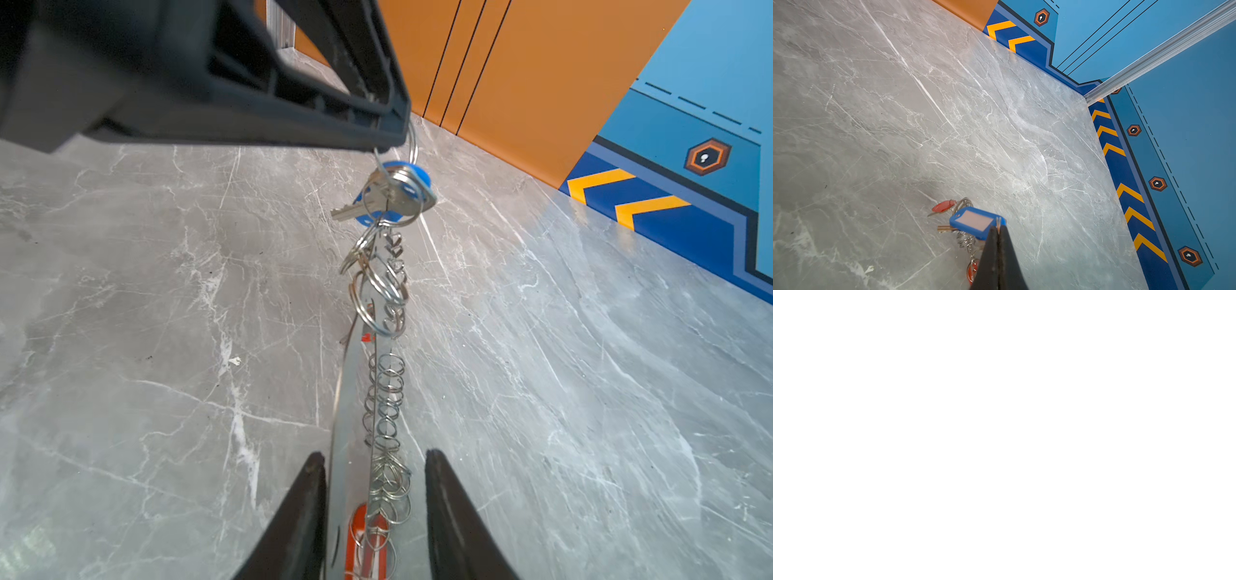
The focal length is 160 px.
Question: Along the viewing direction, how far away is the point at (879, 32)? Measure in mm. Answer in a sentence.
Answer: The point at (879, 32) has a depth from the camera of 293 millimeters.

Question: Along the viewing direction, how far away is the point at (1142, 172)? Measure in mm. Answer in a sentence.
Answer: The point at (1142, 172) has a depth from the camera of 596 millimeters.

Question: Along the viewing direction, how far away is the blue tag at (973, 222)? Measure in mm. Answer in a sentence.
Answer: The blue tag at (973, 222) has a depth from the camera of 116 millimeters.

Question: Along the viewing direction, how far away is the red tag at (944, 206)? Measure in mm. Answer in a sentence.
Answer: The red tag at (944, 206) has a depth from the camera of 244 millimeters.

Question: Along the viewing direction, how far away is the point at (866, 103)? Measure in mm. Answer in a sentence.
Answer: The point at (866, 103) has a depth from the camera of 239 millimeters.

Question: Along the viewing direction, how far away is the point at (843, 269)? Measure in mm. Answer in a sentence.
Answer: The point at (843, 269) has a depth from the camera of 171 millimeters.

